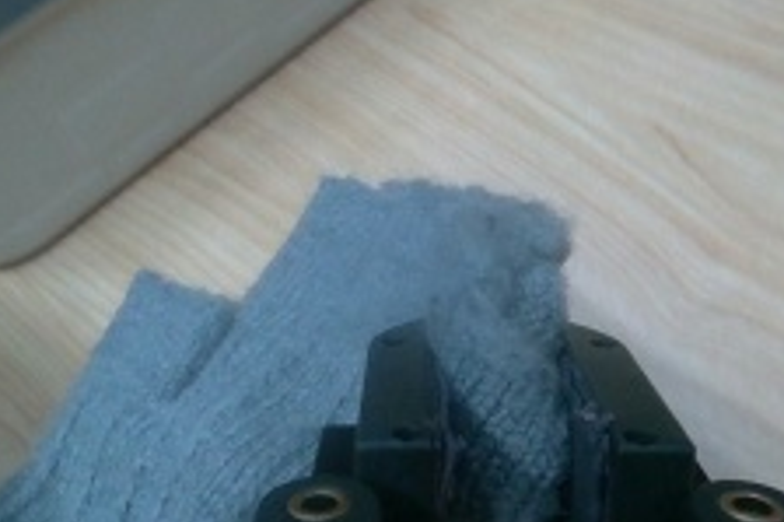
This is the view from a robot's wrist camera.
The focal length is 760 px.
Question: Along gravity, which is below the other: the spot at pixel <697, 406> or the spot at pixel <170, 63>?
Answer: the spot at pixel <697, 406>

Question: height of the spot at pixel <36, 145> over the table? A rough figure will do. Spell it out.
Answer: four centimetres

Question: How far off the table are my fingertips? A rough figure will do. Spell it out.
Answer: nine centimetres

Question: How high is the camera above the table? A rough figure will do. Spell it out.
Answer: nineteen centimetres

